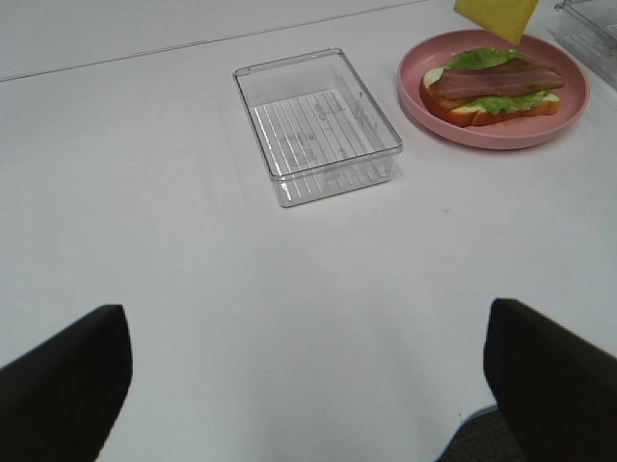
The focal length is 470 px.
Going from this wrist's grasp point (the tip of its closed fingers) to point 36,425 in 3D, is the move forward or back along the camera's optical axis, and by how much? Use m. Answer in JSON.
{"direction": "back", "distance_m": 0.040}

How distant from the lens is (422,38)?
668 millimetres

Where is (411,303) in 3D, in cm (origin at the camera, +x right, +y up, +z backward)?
(8.7, -7.9, -39.9)

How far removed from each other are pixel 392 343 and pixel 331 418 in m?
0.075

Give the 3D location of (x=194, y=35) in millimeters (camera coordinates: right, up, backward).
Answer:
(-164, 255, -699)

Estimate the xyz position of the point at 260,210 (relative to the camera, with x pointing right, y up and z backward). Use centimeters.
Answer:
(-4.6, -0.1, -47.4)

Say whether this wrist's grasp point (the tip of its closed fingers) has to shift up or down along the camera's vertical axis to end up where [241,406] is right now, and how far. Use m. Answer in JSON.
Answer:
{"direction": "down", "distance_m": 0.112}

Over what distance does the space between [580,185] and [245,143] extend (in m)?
0.352

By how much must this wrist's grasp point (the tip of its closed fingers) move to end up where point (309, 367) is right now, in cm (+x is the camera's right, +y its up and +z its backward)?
(0.3, -8.9, -24.6)

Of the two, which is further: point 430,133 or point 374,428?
point 430,133

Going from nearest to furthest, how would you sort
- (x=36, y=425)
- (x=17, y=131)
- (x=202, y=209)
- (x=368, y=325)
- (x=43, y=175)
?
(x=36, y=425)
(x=368, y=325)
(x=202, y=209)
(x=43, y=175)
(x=17, y=131)

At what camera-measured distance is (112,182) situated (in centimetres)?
50.7

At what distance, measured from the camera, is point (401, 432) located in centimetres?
33.3

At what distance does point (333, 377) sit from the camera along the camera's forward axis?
0.360 metres

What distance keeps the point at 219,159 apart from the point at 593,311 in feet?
1.251

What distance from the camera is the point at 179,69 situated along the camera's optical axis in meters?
0.643

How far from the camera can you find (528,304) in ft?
1.291

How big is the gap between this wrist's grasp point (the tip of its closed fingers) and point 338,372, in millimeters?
260

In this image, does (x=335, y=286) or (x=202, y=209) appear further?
(x=202, y=209)

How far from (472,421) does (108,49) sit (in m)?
0.649

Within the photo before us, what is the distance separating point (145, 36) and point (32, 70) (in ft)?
0.522

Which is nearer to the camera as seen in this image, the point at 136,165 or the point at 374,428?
the point at 374,428

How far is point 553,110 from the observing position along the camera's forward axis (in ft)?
1.748

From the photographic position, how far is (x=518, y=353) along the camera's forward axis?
4.14 inches

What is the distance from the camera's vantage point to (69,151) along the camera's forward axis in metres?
0.543

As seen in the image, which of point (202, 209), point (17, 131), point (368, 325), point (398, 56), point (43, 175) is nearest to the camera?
point (368, 325)

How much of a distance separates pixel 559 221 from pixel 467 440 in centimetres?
22.7
